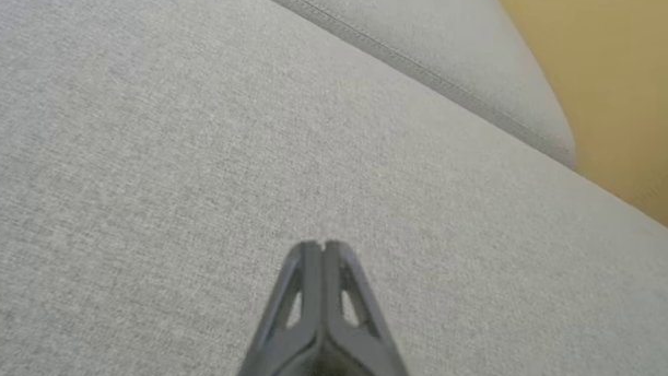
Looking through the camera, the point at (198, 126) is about 243 millimeters away.
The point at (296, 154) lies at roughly 267 millimeters from the camera.
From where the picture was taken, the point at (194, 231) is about 201 millimeters away.
